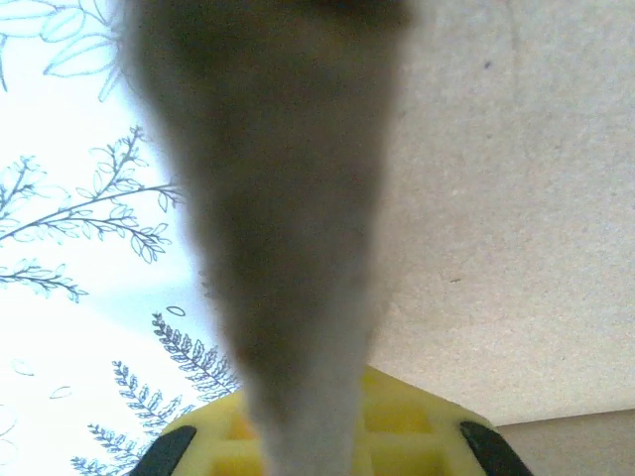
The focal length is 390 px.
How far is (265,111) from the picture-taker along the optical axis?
10.0 centimetres

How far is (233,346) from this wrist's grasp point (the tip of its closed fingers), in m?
0.035

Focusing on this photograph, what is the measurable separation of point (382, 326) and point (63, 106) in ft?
0.351

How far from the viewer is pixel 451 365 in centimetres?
13.8

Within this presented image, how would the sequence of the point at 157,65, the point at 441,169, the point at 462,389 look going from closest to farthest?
the point at 157,65 < the point at 441,169 < the point at 462,389

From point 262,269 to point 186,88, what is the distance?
0.051m

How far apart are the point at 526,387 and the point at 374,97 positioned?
0.408 ft

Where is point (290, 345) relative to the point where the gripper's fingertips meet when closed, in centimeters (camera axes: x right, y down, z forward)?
(-1.1, -0.4, 1.7)

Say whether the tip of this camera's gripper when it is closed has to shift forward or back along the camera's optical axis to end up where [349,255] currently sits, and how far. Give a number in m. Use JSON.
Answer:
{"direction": "forward", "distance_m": 0.021}

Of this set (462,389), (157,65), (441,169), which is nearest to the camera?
(157,65)

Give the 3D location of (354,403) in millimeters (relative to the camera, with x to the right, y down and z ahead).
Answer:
(6, 30, 71)

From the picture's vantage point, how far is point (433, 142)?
114mm

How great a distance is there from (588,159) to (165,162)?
0.441 feet

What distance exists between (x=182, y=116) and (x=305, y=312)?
0.062 metres

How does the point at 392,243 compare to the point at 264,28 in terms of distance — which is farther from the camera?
the point at 392,243

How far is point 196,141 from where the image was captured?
0.328 feet

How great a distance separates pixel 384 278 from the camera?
0.396 feet

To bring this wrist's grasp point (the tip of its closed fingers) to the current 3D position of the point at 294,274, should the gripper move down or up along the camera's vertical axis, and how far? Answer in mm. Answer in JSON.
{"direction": "up", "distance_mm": 24}

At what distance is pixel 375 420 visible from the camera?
0.072 metres

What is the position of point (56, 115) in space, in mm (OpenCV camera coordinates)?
(-64, -30, 93)

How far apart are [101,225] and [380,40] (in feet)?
0.291

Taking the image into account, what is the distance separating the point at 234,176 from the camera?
103mm

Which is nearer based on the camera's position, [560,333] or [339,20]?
[339,20]

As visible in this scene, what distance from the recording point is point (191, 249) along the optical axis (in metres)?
0.107

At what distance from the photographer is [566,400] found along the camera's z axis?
0.509 ft

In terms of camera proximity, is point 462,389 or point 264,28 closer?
point 264,28

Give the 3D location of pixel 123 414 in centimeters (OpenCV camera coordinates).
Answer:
(-5.9, 5.2, 11.4)
